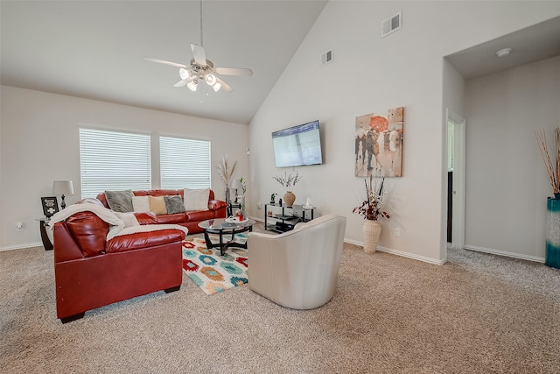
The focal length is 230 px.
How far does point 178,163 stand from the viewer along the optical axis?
561 centimetres

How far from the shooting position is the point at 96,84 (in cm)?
419

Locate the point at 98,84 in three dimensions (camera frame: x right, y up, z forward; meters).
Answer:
(-3.37, 1.90, 4.20)

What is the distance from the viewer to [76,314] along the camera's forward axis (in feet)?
6.09

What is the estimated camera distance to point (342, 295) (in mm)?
2197

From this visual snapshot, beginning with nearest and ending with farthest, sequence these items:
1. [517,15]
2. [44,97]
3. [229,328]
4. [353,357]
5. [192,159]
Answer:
[353,357]
[229,328]
[517,15]
[44,97]
[192,159]

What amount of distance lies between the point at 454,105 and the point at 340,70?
1.88 meters

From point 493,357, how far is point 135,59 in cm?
563

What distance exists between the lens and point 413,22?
313 cm

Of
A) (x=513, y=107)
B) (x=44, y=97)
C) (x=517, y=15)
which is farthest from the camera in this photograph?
(x=44, y=97)

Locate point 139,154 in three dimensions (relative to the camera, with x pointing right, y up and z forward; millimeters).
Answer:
(-3155, 727, 5078)

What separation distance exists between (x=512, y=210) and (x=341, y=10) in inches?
164

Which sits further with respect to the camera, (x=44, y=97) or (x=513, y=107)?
(x=44, y=97)

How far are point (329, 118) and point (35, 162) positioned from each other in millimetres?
5383

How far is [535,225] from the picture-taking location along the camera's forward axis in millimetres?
3076

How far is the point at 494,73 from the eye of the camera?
336cm

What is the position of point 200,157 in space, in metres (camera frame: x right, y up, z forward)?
(-2.09, 0.78, 5.96)

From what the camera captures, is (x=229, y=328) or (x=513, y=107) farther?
(x=513, y=107)

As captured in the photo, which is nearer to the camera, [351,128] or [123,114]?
[351,128]

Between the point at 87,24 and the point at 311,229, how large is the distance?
4.24 m

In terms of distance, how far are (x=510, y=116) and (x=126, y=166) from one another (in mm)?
6897

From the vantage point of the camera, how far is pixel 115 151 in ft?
15.7

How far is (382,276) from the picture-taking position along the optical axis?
8.67 ft
